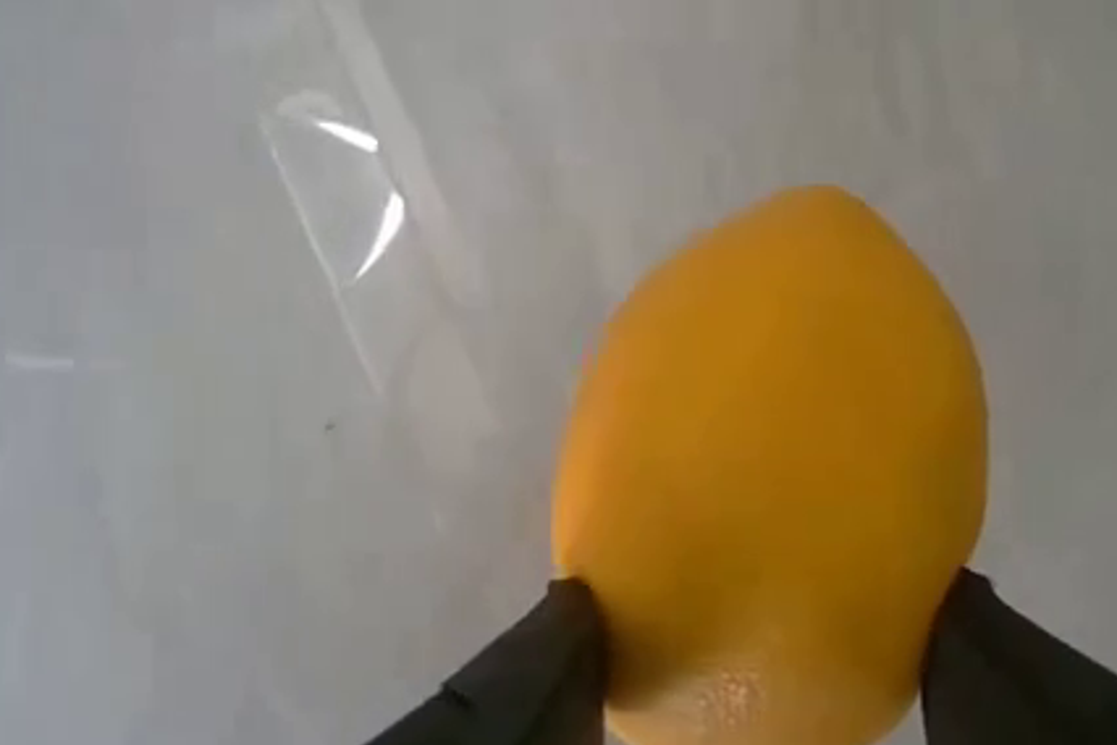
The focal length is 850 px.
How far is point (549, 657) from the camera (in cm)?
8.1
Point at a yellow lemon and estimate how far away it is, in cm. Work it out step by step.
Pixel: (774, 483)
Opposite edges: (560, 468), (984, 494)
Size in the image = √((984 - 560)² + (494 - 468)²) = 425 px
Real size ≈ 5.2 cm
Distance from the camera = focal length × real size / size in the image = 850 × 5.2 / 425 = 10.4 cm
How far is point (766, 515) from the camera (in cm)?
9.5
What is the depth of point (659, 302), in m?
0.105
